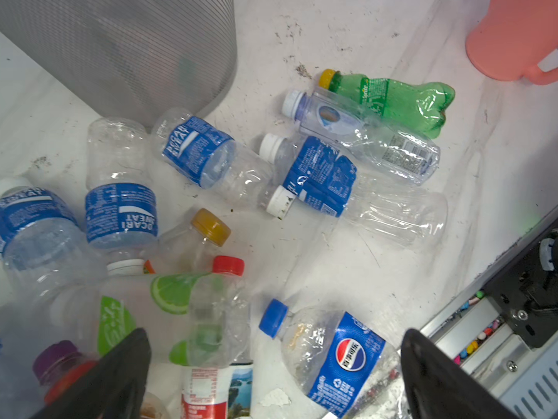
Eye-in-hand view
1. If the Pepsi bottle @ (342, 363) and the lilac cap @ (64, 349) were accidentally swapped, on which side of the Pepsi bottle @ (342, 363) would the lilac cap @ (64, 349) then be, right or left?
right
2. Seen from the reverse side of a transparent slide of this photo, which side of the Pepsi bottle @ (342, 363) is the lilac cap @ (64, 349) on: left or right?
right
